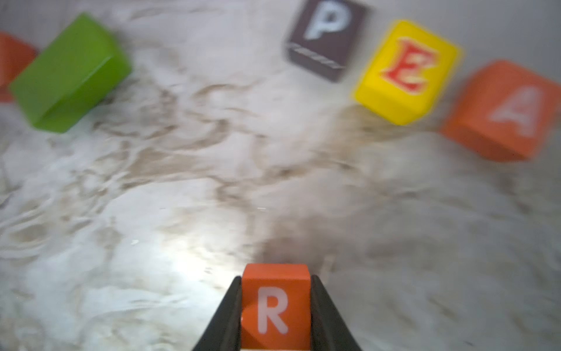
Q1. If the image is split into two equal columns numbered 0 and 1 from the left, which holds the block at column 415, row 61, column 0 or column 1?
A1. column 1

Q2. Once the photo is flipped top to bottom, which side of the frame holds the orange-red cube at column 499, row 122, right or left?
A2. right

